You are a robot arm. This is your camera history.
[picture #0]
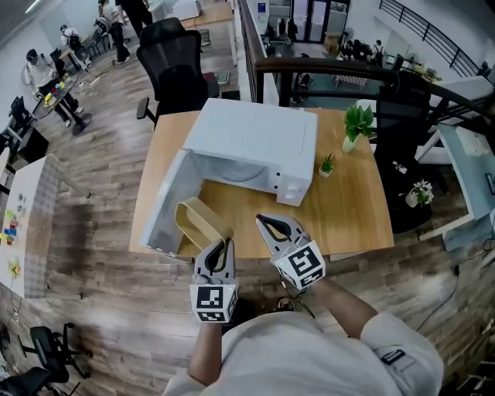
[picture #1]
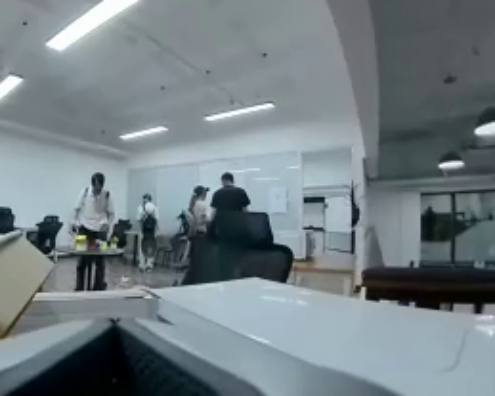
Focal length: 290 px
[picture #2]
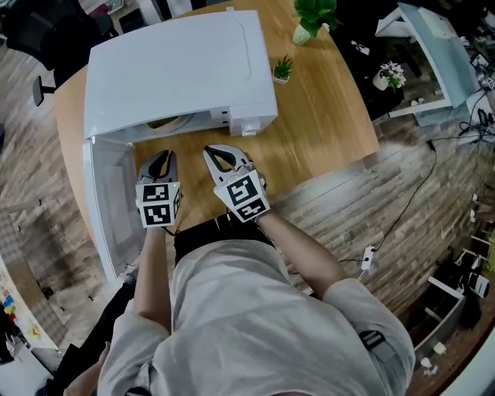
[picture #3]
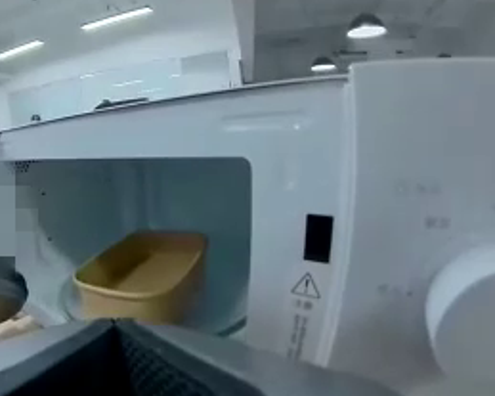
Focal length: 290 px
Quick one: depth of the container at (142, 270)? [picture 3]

34 centimetres

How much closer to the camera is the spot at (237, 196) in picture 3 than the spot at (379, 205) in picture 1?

536 centimetres

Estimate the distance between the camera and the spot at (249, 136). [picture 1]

568 centimetres

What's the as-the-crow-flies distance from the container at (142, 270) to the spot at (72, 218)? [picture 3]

13 centimetres

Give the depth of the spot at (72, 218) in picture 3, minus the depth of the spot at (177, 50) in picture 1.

-352 centimetres

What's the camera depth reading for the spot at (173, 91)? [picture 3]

487 centimetres

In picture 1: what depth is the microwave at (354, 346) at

29 centimetres

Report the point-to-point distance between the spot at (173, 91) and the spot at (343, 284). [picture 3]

530 centimetres

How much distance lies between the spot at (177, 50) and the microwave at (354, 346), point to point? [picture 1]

436 centimetres

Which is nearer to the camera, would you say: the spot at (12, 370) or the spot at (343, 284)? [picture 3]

the spot at (12, 370)

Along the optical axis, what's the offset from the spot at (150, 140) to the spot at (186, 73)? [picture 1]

-141 centimetres

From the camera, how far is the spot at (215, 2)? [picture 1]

303 centimetres

